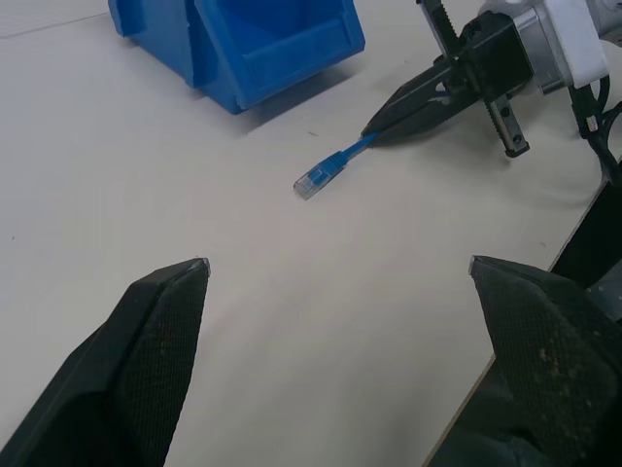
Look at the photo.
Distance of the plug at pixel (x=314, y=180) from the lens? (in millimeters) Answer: About 228 mm from the camera.
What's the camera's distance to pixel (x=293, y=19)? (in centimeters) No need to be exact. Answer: Roughly 30 cm from the viewpoint.
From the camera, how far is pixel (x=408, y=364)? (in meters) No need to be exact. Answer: Somewhere near 0.18 m.
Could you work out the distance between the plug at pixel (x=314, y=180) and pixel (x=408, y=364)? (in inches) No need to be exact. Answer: roughly 4 in
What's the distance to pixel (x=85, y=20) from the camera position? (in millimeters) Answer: About 323 mm.
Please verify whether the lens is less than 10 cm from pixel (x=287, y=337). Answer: no
